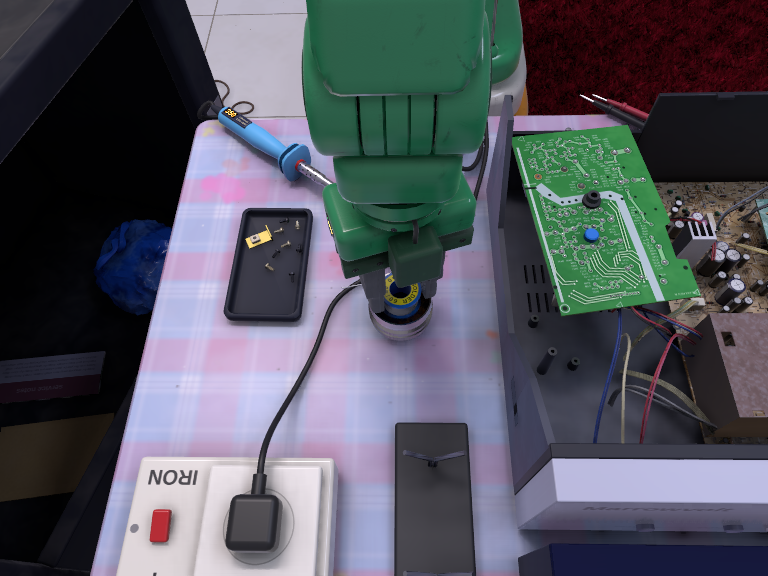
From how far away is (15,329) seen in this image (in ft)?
3.67

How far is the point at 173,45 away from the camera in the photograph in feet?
2.45

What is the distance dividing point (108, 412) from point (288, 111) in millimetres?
827

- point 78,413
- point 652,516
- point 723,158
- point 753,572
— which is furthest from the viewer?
point 78,413

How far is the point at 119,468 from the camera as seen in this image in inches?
18.42

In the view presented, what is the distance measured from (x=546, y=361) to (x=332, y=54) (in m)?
0.31

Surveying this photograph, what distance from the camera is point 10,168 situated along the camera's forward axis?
1.15m

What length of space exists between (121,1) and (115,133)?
0.45 metres

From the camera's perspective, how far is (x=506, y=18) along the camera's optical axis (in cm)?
112.2

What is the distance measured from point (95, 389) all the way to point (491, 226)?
839 millimetres

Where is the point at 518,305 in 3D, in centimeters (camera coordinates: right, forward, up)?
(12.2, 51.9, -1.6)

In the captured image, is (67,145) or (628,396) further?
(67,145)

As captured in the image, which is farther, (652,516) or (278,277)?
(278,277)

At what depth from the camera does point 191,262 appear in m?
0.56

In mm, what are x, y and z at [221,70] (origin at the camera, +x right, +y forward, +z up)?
(-434, 1524, 581)

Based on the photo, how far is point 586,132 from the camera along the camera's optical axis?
0.51 m

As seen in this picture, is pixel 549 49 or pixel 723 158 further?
pixel 549 49

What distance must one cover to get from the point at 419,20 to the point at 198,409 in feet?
1.23

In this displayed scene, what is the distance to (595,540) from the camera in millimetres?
430

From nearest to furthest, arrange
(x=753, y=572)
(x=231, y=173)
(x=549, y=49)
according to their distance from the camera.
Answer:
1. (x=753, y=572)
2. (x=231, y=173)
3. (x=549, y=49)

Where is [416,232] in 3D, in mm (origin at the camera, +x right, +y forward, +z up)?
(20, 352, 34)

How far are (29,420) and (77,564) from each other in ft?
1.08

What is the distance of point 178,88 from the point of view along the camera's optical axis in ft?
2.66
